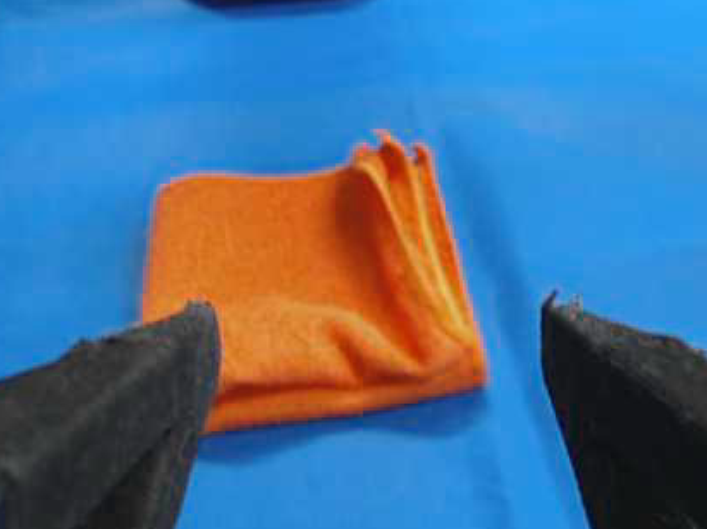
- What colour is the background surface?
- Bright blue
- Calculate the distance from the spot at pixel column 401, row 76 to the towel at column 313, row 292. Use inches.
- The spot at pixel column 401, row 76 and the towel at column 313, row 292 sit about 8.4 inches from each other.
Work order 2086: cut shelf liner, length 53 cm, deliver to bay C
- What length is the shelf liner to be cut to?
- 53 cm
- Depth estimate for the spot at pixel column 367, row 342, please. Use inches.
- The spot at pixel column 367, row 342 is at a depth of 17.5 inches.
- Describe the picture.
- A folded orange cloth lies on a blue surface, with two dark gripper fingers at the lower left and right.
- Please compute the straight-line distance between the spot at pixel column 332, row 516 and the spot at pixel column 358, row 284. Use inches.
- A string stretched from the spot at pixel column 332, row 516 to the spot at pixel column 358, row 284 would measure 4.3 inches.
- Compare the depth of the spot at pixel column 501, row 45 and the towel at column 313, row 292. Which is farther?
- Comparing the towel at column 313, row 292 and the spot at pixel column 501, row 45, the more distant object is the spot at pixel column 501, row 45.
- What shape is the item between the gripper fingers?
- It is roughly rectangular, with a bunched-up edge on the right.
